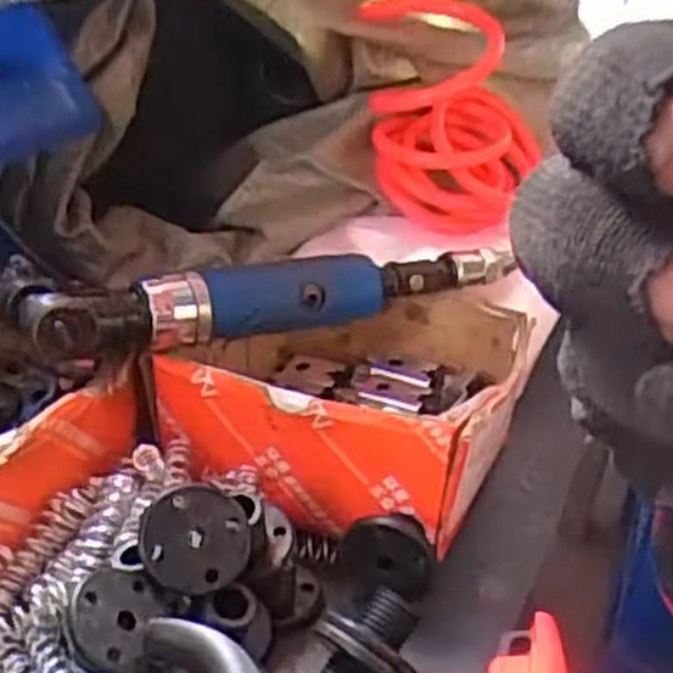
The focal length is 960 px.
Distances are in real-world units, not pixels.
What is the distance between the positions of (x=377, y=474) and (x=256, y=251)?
222mm

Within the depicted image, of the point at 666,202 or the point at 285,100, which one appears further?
the point at 285,100

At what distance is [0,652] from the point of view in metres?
0.351

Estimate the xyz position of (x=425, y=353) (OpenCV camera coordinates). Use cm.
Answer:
(5.0, 1.0, 53.8)

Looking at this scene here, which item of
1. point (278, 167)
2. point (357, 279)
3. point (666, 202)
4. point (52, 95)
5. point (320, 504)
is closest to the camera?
point (666, 202)

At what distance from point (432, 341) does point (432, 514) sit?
138 millimetres

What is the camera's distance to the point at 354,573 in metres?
0.423

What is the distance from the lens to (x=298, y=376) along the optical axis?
56.1cm

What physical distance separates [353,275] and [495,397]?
0.365 ft

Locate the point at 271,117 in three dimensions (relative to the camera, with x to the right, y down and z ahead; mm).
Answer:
(-45, -151, 681)

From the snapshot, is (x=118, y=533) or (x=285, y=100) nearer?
(x=118, y=533)

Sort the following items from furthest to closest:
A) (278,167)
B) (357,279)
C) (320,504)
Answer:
(278,167), (357,279), (320,504)

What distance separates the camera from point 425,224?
60.0 centimetres

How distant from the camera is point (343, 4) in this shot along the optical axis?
577 millimetres

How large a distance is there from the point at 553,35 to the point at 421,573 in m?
0.384

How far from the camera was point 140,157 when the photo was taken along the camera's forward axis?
2.407ft

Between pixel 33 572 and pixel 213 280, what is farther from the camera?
pixel 213 280

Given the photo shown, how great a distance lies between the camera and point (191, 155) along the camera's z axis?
2.374ft

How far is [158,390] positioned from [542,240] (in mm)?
342

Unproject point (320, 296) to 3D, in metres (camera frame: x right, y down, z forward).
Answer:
(-0.008, -0.019, 0.476)

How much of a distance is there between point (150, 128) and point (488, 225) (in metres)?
0.265

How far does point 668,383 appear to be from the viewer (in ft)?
0.391

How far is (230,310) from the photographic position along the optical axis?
0.462 meters
